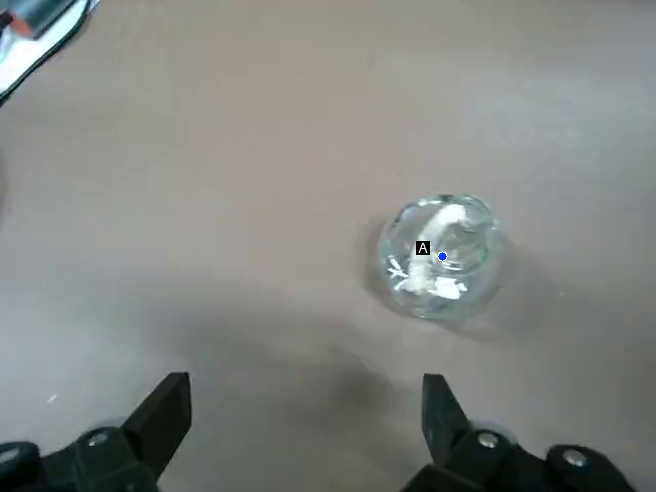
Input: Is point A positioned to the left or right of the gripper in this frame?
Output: right
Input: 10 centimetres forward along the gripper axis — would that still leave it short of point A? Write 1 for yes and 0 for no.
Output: 0
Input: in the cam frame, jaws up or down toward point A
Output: up
